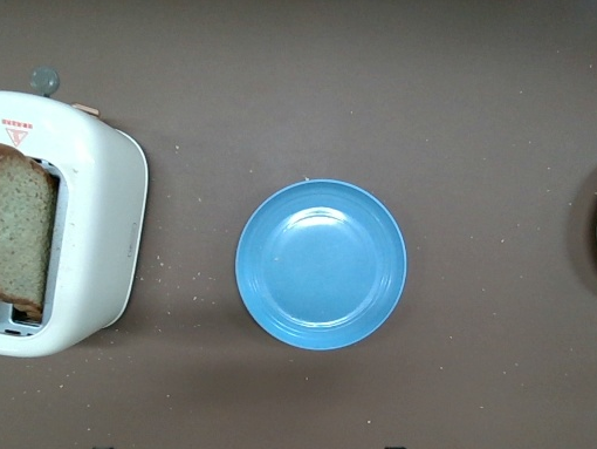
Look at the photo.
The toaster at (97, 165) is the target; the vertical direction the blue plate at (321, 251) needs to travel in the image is up.
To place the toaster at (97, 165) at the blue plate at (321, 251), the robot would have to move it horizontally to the right in the image.
